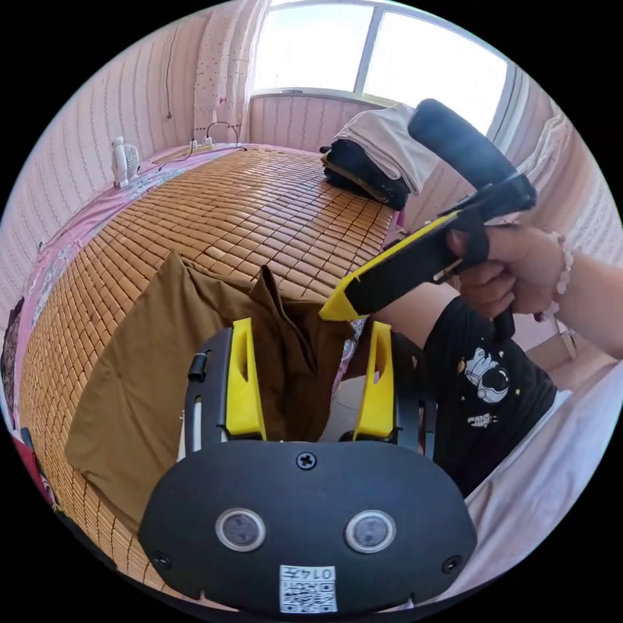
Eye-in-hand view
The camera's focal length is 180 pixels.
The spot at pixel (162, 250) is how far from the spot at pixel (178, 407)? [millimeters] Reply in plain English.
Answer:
approx 267 millimetres
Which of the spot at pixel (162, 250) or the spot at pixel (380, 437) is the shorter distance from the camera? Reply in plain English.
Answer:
It looks like the spot at pixel (380, 437) is nearer.
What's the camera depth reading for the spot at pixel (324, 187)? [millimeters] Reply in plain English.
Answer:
About 423 millimetres.
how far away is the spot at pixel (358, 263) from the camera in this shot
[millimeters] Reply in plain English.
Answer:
The depth is 283 millimetres.
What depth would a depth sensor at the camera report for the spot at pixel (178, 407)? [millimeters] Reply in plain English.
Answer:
Estimated at 145 millimetres.
